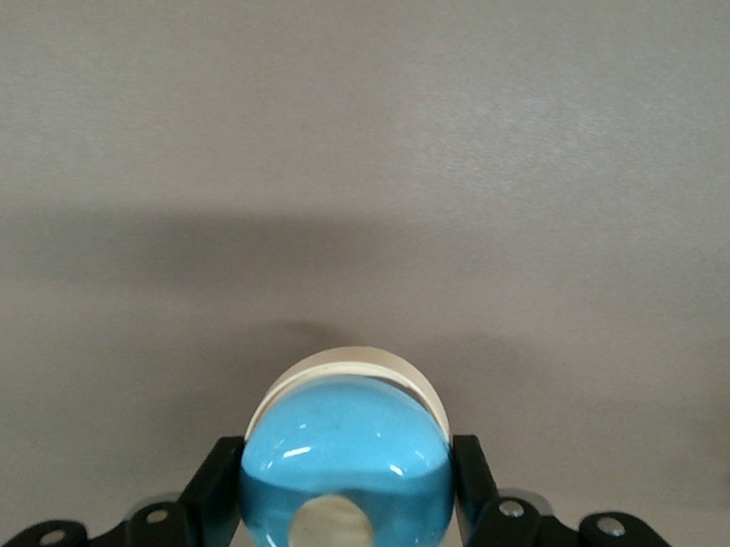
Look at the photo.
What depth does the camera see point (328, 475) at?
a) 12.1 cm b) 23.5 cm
a
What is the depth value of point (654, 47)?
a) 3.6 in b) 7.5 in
b
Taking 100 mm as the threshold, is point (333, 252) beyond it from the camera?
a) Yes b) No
a
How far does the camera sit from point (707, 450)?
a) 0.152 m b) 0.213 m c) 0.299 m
b
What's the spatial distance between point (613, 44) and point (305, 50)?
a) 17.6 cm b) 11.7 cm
b
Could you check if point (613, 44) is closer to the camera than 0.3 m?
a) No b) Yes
b
